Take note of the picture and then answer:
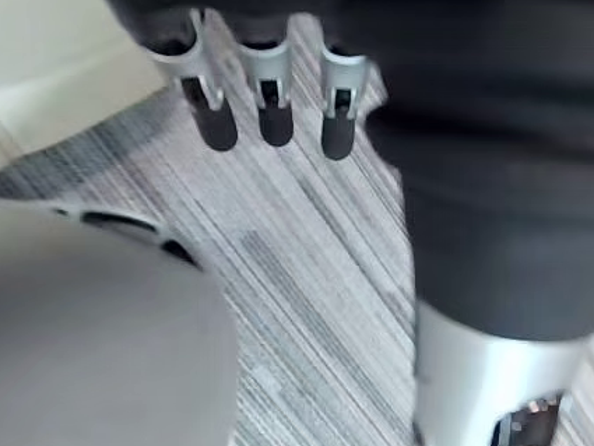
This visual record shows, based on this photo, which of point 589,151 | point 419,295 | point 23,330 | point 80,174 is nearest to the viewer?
point 589,151

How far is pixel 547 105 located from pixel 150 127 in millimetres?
550

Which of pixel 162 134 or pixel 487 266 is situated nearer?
pixel 487 266

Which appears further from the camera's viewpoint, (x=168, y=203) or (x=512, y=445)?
(x=168, y=203)

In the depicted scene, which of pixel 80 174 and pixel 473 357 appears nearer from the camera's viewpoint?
pixel 473 357

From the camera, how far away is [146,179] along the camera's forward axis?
0.553 metres

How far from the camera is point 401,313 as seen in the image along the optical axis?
2.081 feet

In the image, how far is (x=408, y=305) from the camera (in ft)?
2.093

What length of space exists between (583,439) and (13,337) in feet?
2.724

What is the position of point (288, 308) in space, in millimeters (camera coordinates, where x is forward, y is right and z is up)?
(591, -11, -121)

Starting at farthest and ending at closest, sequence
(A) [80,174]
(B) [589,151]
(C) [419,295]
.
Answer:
1. (A) [80,174]
2. (C) [419,295]
3. (B) [589,151]

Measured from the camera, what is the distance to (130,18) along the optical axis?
0.084 metres

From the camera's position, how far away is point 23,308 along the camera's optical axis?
0.410 feet

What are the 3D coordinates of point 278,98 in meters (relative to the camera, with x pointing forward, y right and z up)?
(0.179, -0.007, 0.051)

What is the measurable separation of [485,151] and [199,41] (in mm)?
90

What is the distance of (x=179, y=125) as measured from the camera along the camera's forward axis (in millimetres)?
561

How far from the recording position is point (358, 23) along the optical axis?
48 mm

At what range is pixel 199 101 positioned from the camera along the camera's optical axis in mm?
151

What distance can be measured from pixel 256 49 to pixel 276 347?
1.635 feet

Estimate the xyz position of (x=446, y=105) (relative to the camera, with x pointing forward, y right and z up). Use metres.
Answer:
(0.046, 0.017, 0.013)

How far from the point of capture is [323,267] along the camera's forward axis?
61.2cm

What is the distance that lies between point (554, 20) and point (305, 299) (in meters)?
0.581
